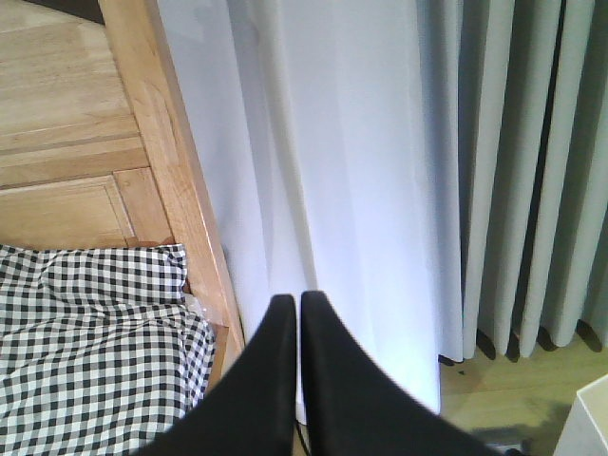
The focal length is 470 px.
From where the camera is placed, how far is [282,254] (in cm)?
93.4

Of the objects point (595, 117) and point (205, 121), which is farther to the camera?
point (595, 117)

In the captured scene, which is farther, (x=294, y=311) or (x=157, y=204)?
(x=157, y=204)

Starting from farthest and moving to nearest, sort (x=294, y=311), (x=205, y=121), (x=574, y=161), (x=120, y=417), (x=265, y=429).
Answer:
(x=574, y=161) → (x=205, y=121) → (x=120, y=417) → (x=294, y=311) → (x=265, y=429)

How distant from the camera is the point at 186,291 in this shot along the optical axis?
2.815 ft

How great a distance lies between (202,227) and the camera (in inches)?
31.67

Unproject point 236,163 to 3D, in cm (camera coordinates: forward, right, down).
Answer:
(89.1, -11.0, -8.4)

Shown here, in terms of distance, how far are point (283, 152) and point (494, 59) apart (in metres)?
0.420

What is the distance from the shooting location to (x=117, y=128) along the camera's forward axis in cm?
73.1

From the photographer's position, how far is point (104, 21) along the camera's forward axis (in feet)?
2.137

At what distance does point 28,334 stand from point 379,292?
61.1cm

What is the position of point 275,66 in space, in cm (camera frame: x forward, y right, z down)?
(75.4, -2.9, -22.6)

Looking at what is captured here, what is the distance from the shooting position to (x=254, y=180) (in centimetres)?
90.3

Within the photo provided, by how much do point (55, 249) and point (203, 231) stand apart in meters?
0.267

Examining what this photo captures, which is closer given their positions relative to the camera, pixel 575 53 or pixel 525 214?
pixel 575 53

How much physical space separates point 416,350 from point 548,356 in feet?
1.756

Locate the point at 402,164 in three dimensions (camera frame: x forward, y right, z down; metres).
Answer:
(0.856, 0.197, -0.079)

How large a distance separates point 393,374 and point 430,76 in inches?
25.56

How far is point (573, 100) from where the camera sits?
89.5 cm

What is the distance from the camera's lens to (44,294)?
76.0cm

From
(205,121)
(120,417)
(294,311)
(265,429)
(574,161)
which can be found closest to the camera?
(265,429)

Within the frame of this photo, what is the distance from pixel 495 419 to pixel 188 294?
2.763 feet

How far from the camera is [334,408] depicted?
2.73 inches
